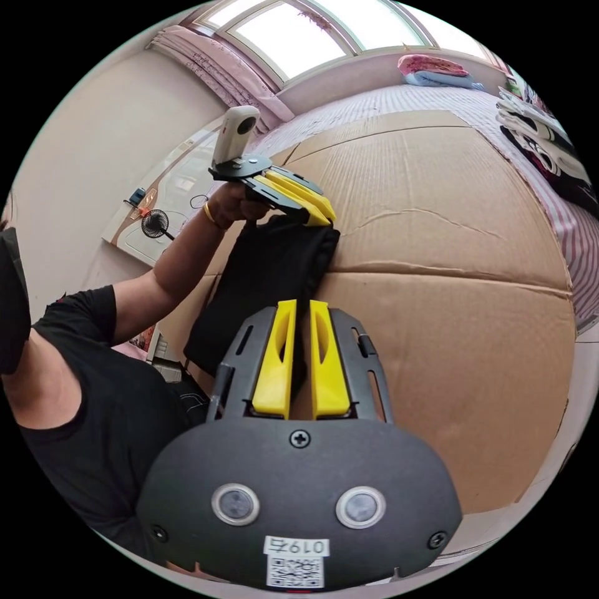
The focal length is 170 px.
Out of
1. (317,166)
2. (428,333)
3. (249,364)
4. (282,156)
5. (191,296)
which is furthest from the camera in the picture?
(282,156)

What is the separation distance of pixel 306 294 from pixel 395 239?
0.429 feet

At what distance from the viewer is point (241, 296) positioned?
268 millimetres

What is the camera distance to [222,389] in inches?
2.43

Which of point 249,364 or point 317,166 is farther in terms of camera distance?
point 317,166

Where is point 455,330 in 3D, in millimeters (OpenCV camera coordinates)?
(140, 25, 123)

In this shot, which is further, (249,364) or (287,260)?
(287,260)

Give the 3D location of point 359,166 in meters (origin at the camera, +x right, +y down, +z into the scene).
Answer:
(0.124, -0.295, 0.299)

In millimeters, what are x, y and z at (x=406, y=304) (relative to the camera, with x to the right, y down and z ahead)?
(105, 1, 159)

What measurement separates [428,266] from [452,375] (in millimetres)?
112

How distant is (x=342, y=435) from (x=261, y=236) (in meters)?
0.321

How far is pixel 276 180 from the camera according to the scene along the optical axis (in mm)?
201

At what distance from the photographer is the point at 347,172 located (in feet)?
1.020

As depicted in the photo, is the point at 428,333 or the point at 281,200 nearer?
the point at 428,333

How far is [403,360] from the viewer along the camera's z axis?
0.141 metres

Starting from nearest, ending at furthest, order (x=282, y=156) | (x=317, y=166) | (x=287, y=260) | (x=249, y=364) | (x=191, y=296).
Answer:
(x=249, y=364), (x=287, y=260), (x=317, y=166), (x=191, y=296), (x=282, y=156)

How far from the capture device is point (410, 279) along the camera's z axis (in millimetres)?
165

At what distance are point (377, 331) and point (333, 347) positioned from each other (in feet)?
0.338

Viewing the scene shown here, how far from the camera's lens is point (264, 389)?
64mm

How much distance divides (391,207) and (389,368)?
0.216 m

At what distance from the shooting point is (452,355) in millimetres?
117

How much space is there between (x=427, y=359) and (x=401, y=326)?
0.041m

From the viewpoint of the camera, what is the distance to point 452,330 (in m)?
0.125
